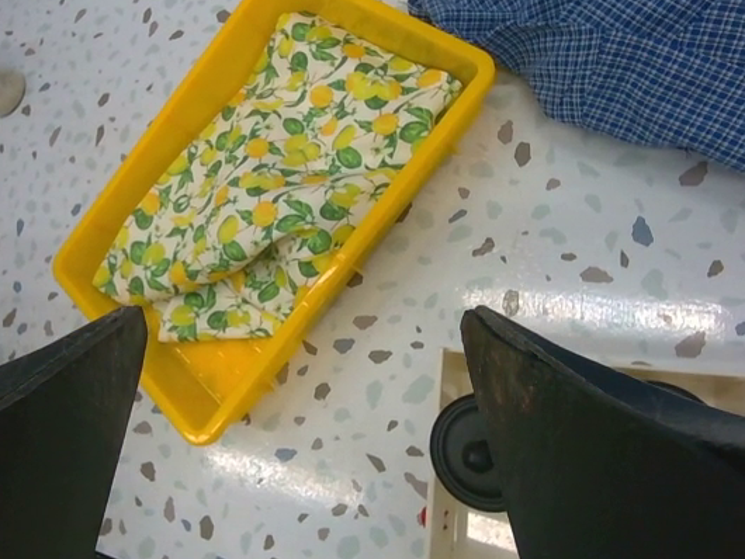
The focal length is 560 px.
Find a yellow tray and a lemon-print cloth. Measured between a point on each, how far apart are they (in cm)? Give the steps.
Yellow tray: at (205, 385), depth ≈ 49.9 cm
Lemon-print cloth: at (234, 233), depth ≈ 44.9 cm
Difference in the image plane ≈ 14.0 cm
Depth difference = 49.9 - 44.9 = 5.0 cm
Total distance = √(difference in the image plane² + depth difference²) = √(14.0² + 5.0²) = 14.9 cm
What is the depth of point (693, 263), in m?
0.372
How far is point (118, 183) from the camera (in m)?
0.520
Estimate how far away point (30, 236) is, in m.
0.642
